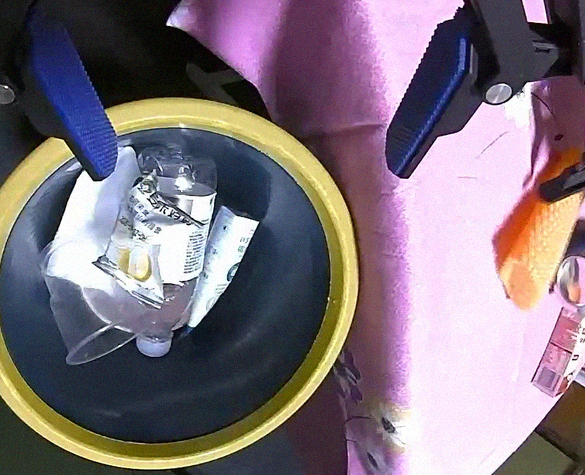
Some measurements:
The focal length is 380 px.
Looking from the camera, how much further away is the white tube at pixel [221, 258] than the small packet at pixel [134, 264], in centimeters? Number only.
8.7
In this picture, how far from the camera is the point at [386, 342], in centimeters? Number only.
23.5
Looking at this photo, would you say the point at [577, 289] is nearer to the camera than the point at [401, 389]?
no
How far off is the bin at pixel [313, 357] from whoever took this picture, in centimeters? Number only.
25.7
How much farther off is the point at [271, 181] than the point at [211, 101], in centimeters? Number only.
8.1
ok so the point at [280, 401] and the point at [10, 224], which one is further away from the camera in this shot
point at [280, 401]
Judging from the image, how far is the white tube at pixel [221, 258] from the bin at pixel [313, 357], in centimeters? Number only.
11.5
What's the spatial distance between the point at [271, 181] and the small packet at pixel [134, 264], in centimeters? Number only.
10.6
